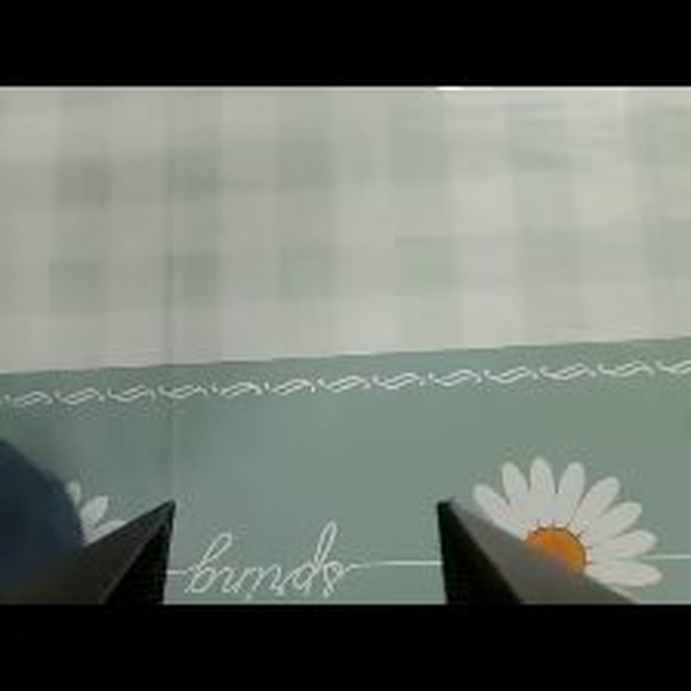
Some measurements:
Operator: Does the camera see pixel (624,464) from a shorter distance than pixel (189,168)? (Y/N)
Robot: Y.
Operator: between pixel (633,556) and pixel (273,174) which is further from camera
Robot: Pixel (273,174).
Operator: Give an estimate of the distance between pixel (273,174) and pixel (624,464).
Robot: About 11.8 inches.
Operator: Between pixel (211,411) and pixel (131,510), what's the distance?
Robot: About 3.2 inches.
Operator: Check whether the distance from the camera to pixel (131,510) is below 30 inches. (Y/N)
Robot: Y.
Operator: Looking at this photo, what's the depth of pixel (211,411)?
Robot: About 18.2 inches.
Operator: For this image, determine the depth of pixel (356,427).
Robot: About 17.8 inches.
